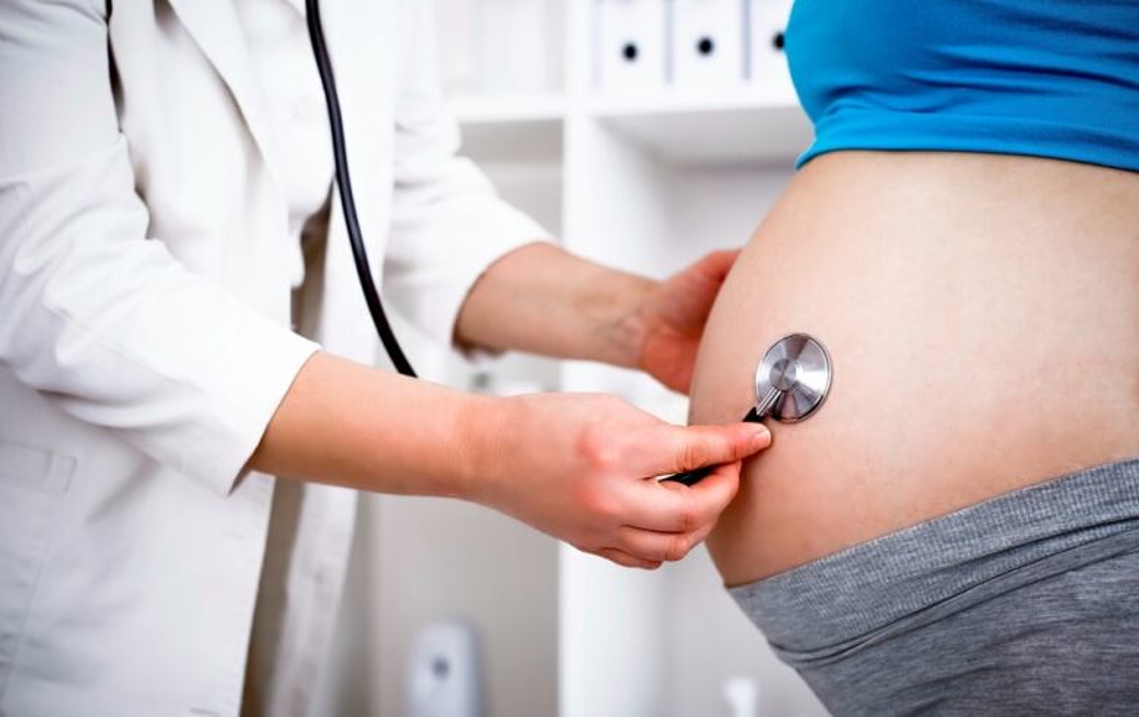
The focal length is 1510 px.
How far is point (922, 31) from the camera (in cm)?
78.2
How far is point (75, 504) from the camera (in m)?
0.834
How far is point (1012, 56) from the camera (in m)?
0.764
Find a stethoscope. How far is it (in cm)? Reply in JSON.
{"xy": [783, 389], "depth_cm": 77.2}
